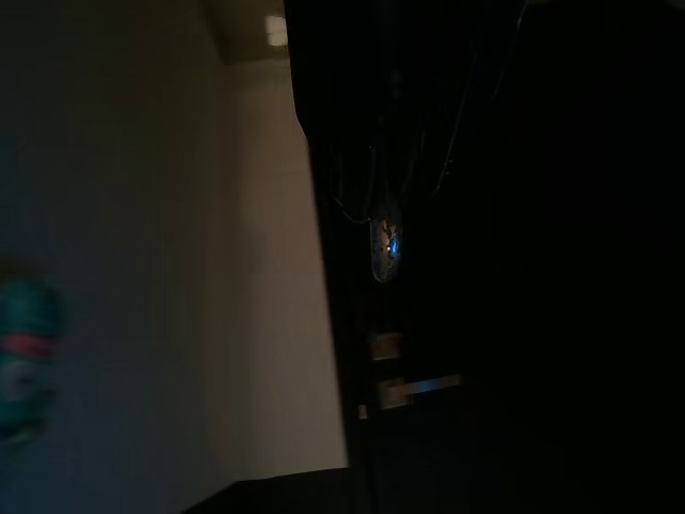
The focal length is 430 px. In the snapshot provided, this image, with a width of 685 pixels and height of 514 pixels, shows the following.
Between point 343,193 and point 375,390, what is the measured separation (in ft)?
2.592

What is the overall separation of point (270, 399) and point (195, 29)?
782mm

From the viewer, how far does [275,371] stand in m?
0.896

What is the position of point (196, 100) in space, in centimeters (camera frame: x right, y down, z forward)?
(-29.3, -32.1, 83.1)

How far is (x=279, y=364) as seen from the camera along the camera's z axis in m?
0.902

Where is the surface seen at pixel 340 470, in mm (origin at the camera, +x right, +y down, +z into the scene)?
(-7, 422, 849)

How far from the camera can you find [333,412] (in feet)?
2.882

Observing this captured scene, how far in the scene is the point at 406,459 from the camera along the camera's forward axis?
2.670 ft

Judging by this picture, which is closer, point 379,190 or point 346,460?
point 379,190

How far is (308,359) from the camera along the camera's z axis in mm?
914

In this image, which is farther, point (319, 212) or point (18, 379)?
point (319, 212)

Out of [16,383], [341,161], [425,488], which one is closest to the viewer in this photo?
[341,161]

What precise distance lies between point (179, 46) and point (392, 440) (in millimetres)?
861

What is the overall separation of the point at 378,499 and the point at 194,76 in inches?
35.78

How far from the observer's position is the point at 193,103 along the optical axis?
2.693ft

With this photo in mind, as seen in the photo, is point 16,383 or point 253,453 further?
point 253,453

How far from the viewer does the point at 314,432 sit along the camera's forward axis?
86.2cm

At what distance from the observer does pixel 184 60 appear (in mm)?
806

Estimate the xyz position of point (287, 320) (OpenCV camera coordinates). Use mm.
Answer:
(-127, 130, 941)

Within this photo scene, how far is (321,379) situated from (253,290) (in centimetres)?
25.0

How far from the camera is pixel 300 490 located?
82.5cm

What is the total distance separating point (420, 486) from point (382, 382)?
0.210m

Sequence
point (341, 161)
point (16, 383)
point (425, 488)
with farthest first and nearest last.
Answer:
point (425, 488) > point (16, 383) > point (341, 161)
